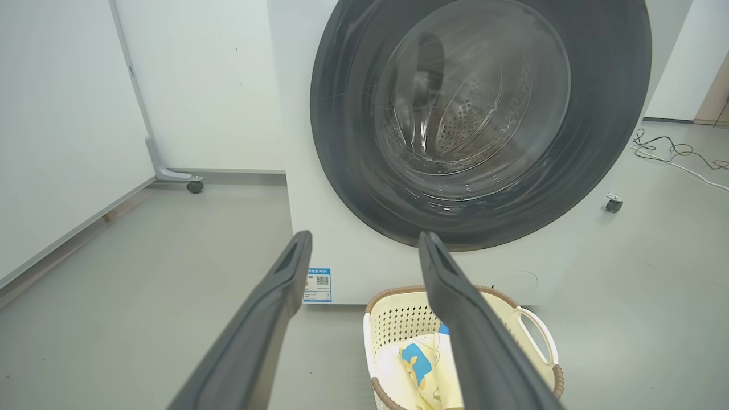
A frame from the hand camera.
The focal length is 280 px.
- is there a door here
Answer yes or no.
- yes
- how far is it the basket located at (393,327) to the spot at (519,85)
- Estimated: 48.4 centimeters.
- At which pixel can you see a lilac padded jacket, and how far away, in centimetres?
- The camera can't see the lilac padded jacket from here.
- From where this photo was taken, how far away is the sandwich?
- I'd need a view that shows the sandwich, and this one doesn't.
